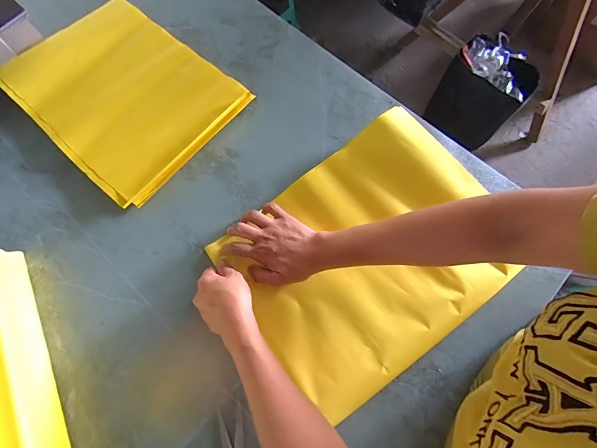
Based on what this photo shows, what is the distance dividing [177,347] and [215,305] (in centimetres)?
10.8

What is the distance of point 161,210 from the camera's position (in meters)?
0.47

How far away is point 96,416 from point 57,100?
18.85 inches

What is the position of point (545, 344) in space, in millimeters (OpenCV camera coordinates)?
(186, 91, 245)

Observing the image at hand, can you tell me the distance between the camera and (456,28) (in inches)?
84.17

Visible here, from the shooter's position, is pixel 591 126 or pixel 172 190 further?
pixel 591 126

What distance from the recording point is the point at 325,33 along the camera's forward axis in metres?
1.76

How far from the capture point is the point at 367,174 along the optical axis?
1.512 feet

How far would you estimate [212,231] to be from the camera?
46.7 cm

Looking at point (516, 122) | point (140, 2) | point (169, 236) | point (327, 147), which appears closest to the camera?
point (169, 236)

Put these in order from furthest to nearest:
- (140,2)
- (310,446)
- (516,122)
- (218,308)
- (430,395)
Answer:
1. (516,122)
2. (140,2)
3. (430,395)
4. (218,308)
5. (310,446)

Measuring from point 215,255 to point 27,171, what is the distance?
0.34m

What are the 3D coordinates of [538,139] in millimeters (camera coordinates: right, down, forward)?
(1158, -407, 1582)

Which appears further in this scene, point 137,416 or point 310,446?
point 137,416

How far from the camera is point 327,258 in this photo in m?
0.40

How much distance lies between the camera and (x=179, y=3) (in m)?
0.61

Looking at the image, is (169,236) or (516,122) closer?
(169,236)

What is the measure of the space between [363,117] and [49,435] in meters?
0.60

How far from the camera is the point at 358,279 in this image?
42.4cm

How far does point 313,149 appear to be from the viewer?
20.11 inches

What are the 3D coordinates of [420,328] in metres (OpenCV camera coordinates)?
(0.151, 0.130, 0.401)

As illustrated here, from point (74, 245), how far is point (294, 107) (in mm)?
397

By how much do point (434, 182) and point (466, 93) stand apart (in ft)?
3.22
